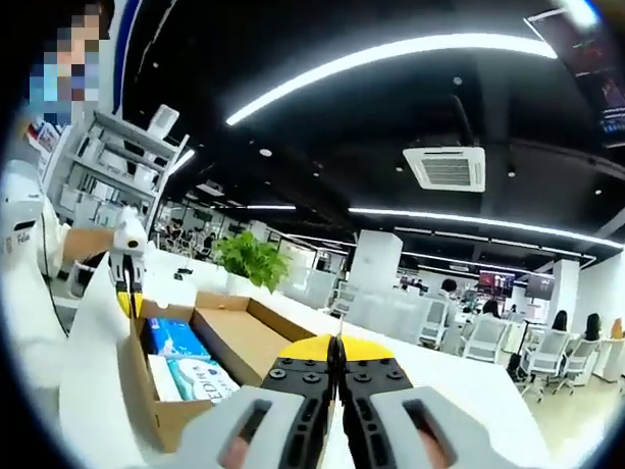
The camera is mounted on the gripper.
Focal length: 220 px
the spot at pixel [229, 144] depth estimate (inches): 139.8
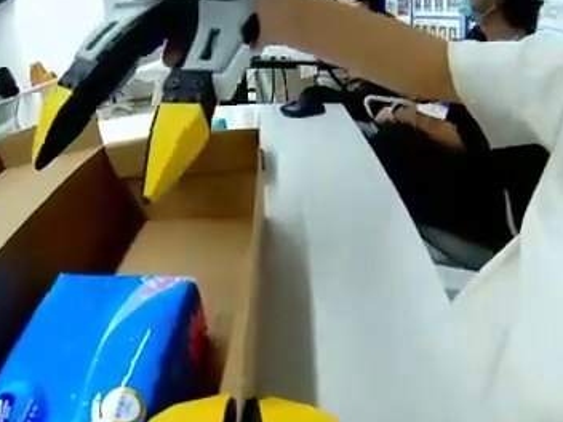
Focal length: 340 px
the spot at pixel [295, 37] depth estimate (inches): 10.5
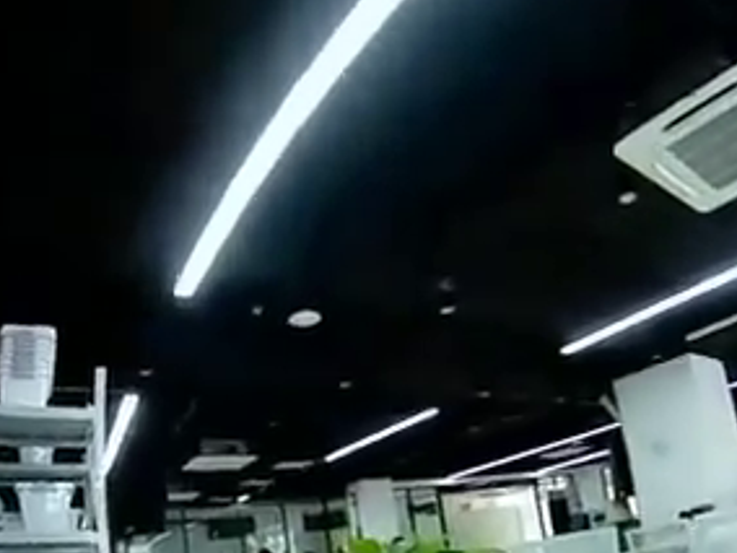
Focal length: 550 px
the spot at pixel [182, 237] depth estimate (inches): 116.7
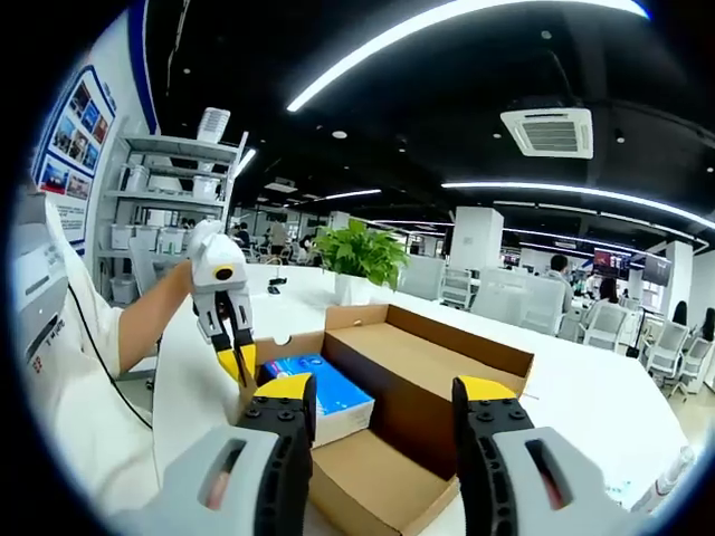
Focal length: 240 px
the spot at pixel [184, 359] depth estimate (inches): 11.9
